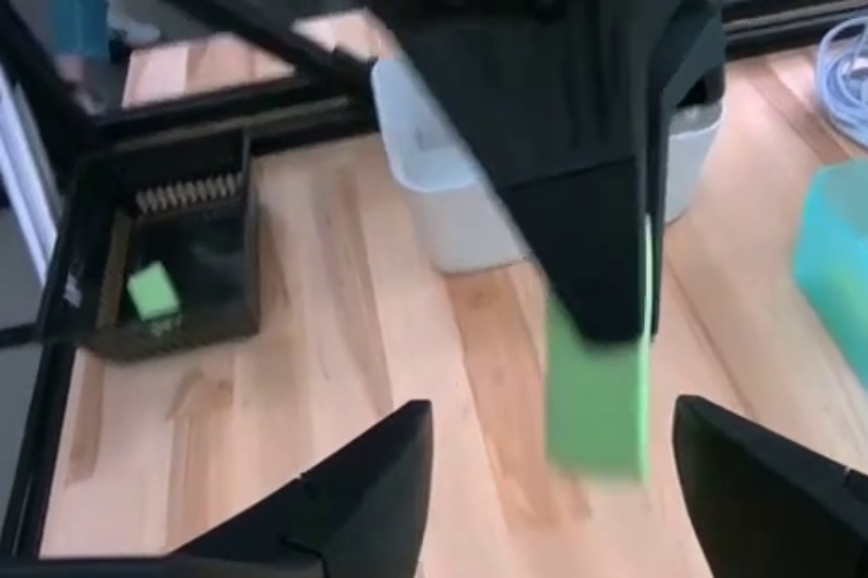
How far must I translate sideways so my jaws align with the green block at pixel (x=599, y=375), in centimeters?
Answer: Right by 0.8 cm
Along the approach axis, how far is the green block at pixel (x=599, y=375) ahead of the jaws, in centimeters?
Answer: Around 1.6 cm
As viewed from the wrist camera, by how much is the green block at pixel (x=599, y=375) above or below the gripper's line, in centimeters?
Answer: Up by 0.4 cm
